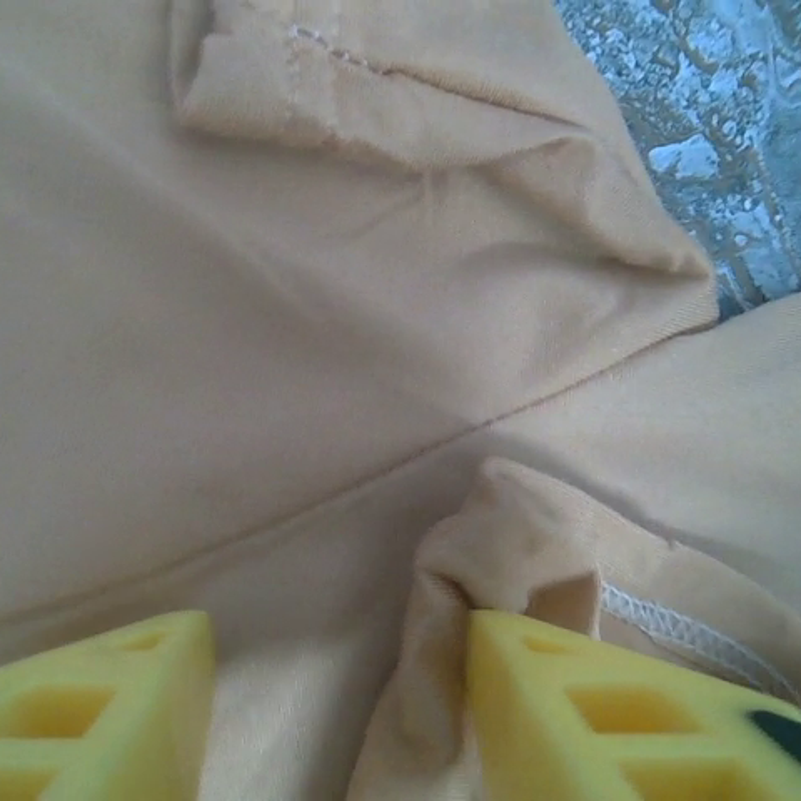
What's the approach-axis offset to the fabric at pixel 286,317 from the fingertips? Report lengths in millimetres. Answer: 26 millimetres from the fingertips.
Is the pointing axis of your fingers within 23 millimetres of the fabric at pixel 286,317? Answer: No
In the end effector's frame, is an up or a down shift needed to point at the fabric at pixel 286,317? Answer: It's up.
